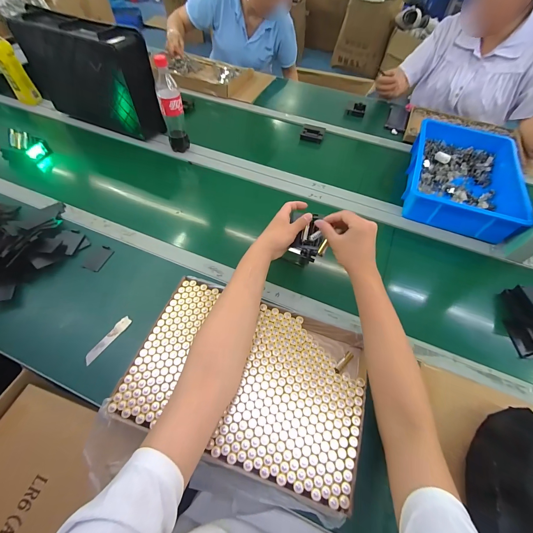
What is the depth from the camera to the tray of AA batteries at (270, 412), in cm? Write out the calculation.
Edge pixels: (112, 393), (352, 506)
Actual span across the view ≈ 46.2 cm
Apparent span = √((352 - 112)² + (506 - 393)²) = 265 px
Focal length ≈ 260 px
Depth = focal length × actual span / apparent span = 260 × 46.2 / 265 = 45.3 cm
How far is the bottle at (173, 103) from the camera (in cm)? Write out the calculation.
Edge pixels: (157, 54), (184, 152)
Actual span across the view ≈ 29.5 cm
Apparent span = √((184 - 157)² + (152 - 54)²) = 102 px
Depth = focal length × actual span / apparent span = 260 × 29.5 / 102 = 75.2 cm
